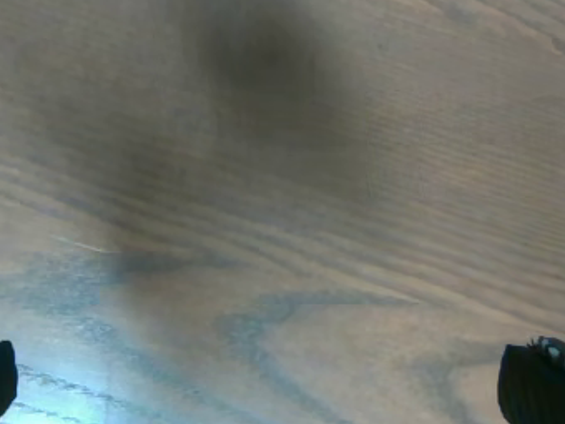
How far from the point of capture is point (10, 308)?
0.260 m

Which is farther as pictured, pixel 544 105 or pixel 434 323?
pixel 544 105

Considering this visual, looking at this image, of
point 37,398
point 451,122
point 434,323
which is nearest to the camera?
point 37,398

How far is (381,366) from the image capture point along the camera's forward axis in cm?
29.9

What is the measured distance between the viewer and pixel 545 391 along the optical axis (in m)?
0.093

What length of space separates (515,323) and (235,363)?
0.165m

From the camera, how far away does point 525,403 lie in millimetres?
100

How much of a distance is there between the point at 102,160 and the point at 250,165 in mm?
79

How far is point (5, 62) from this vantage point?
0.900 ft

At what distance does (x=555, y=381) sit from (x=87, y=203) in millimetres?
237

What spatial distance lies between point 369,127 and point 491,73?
9.3 centimetres

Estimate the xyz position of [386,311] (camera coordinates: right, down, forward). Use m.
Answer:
(0.057, 0.054, 0.304)

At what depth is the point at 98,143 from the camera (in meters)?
0.280

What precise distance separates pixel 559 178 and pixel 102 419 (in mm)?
298

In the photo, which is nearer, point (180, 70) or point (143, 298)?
point (143, 298)

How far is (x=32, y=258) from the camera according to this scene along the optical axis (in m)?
0.265

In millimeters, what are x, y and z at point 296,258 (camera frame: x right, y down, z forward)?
(7, 25, 296)

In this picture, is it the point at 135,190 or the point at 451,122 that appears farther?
the point at 451,122

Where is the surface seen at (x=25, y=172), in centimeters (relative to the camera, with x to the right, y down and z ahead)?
(-13.1, -2.0, 27.0)

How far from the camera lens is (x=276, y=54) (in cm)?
31.0

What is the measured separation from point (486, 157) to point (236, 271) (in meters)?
0.168

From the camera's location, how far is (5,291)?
26.0 cm

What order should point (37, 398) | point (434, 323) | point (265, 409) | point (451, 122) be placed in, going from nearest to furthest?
point (37, 398) < point (265, 409) < point (434, 323) < point (451, 122)
